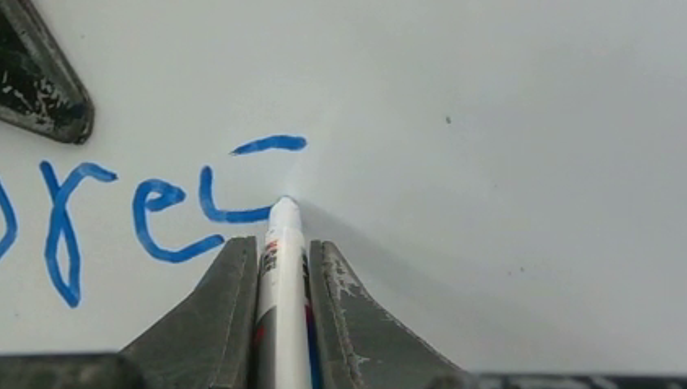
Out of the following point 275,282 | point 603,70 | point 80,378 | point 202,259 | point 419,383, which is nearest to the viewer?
point 80,378

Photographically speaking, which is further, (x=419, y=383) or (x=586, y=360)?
(x=586, y=360)

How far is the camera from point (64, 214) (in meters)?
0.190

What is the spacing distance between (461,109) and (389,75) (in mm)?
19

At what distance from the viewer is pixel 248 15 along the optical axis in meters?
0.166

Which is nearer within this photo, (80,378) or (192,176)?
(80,378)

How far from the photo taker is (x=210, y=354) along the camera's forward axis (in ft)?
0.281

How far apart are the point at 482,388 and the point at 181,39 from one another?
0.149m

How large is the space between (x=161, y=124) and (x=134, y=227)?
0.031 meters

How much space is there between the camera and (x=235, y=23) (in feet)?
0.549

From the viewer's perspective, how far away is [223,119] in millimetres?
177

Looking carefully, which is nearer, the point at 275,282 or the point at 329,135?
the point at 275,282

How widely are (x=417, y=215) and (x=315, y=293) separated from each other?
7.3cm

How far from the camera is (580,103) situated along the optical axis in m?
0.170

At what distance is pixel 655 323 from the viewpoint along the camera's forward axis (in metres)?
0.190

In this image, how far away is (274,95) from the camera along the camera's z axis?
0.174 meters

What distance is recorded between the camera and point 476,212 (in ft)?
0.597

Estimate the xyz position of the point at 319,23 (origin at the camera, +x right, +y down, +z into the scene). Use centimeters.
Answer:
(-0.6, -4.1, 16.6)

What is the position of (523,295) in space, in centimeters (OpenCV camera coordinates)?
(4.6, 2.6, 19.0)

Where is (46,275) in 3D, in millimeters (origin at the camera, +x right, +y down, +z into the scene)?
(-85, 23, 198)

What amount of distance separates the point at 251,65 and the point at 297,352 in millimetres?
90

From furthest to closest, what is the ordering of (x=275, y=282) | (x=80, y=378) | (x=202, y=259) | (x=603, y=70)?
(x=202, y=259), (x=603, y=70), (x=275, y=282), (x=80, y=378)

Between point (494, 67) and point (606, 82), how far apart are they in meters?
0.026
